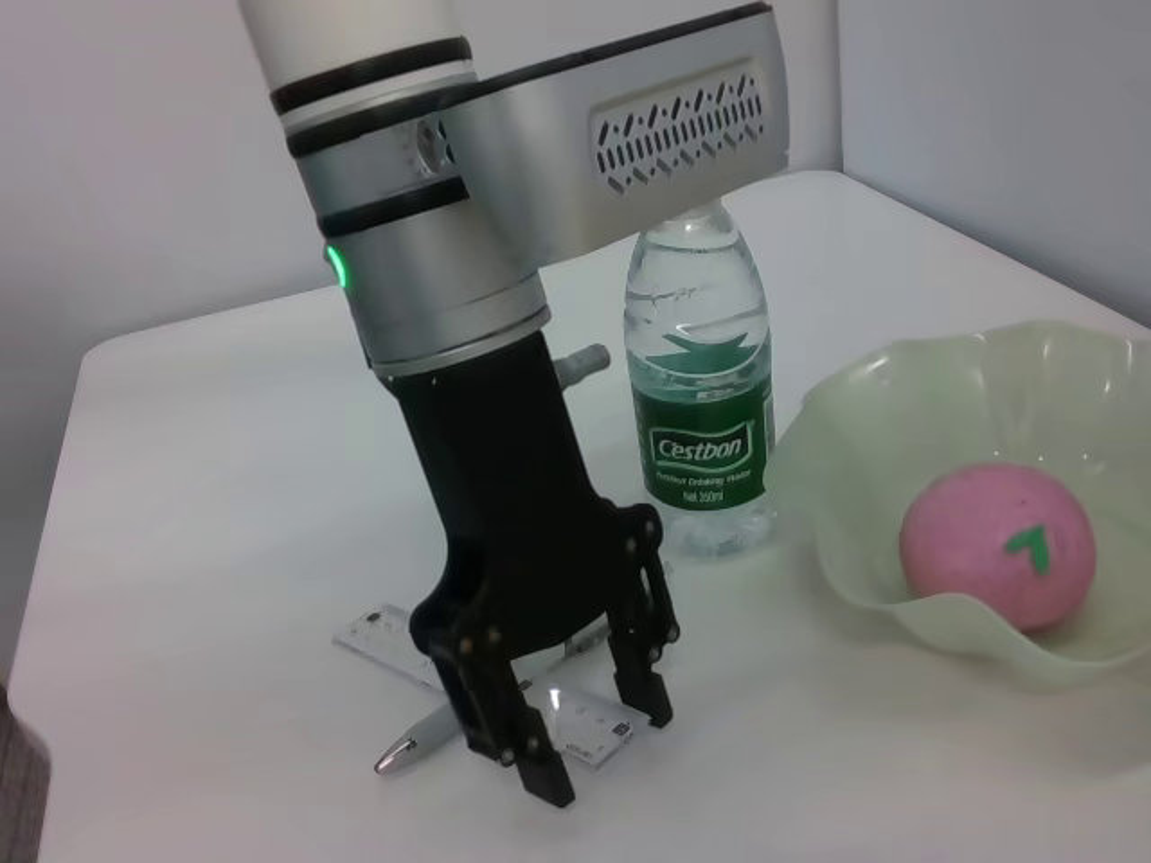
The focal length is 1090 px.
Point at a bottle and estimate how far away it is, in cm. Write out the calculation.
Location: (696, 333)
Endpoints: (634, 389), (770, 373)
Span in the image = sqrt((770 - 634)^2 + (389 - 373)^2) = 137 px
True span: about 5.6 cm
Depth = focal length * true span / span in the image = 1090 * 5.6 / 137 = 44.6 cm
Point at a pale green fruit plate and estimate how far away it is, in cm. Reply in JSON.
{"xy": [1052, 396], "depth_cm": 49.0}
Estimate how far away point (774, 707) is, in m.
0.398
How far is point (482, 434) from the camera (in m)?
0.304
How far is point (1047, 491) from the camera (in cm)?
39.2
